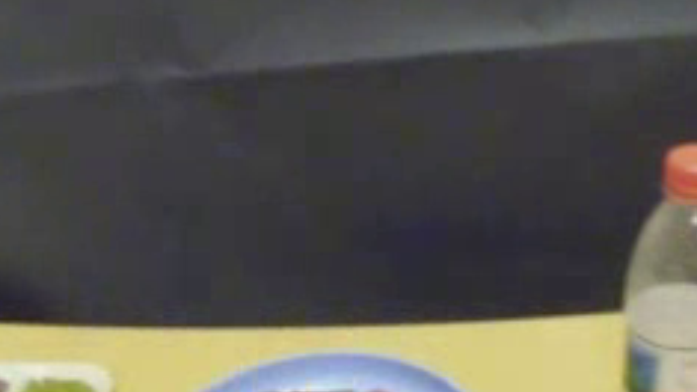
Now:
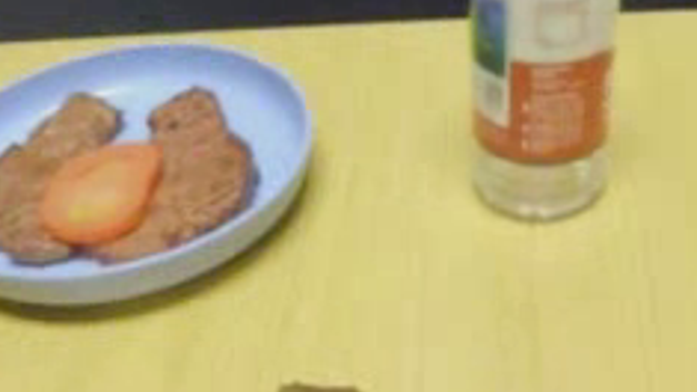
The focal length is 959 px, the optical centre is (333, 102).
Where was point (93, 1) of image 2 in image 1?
[256, 291]
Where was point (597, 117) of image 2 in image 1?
out of view
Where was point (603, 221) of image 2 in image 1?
out of view
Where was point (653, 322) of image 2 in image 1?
out of view
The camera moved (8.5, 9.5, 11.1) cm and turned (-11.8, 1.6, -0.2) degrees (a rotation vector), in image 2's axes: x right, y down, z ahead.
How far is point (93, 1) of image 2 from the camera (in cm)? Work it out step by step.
Same point in image 1: (256, 291)
Lens distortion: too large to triangulate
Depth by eye: about 73.4 cm
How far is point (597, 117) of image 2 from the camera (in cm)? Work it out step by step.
Same point in image 1: out of view, so can't triangulate
Depth by eye: about 39.7 cm
